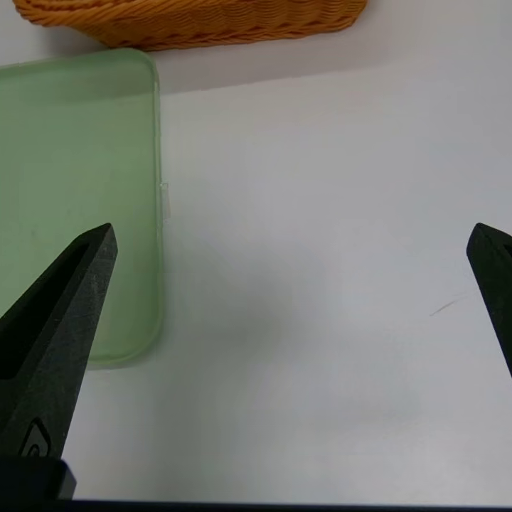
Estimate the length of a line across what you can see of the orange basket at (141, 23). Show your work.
True size: about 24.2 cm
Opposite edges: (41, 25), (350, 25)
Size in the image = 350 - 41 = 309 px
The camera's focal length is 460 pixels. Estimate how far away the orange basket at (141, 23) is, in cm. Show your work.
Distance = focal length * true size / size in the image = 460 * 24.2 / 309 = 36.0 cm
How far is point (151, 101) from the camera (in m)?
0.40
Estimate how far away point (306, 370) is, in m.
0.32
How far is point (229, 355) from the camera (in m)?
0.33
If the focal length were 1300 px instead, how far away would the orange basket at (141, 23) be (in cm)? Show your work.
Distance = focal length * true size / size in the image = 1300 * 24.2 / 309 = 101.8 cm
